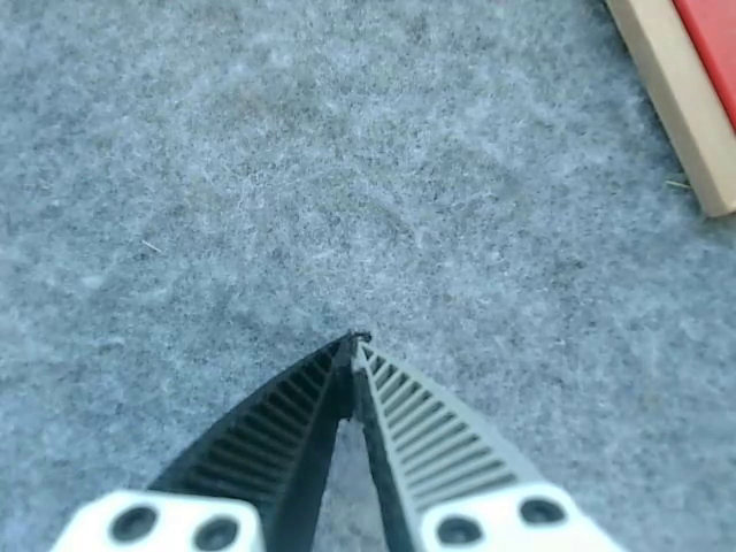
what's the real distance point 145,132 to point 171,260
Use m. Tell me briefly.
Roughly 0.036 metres in a straight line.
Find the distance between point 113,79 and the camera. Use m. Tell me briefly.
Estimated at 0.143 metres.
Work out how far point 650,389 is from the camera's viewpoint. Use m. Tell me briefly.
Roughly 0.127 metres from the viewpoint.
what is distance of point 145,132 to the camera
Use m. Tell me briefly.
Close to 0.140 metres.
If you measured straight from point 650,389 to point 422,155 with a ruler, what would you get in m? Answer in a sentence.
I'd say 0.081 metres.
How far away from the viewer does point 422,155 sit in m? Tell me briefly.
Roughly 0.136 metres from the viewpoint.
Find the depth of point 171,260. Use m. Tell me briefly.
About 0.136 metres.
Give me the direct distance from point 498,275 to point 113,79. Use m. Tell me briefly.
approx 0.116 metres
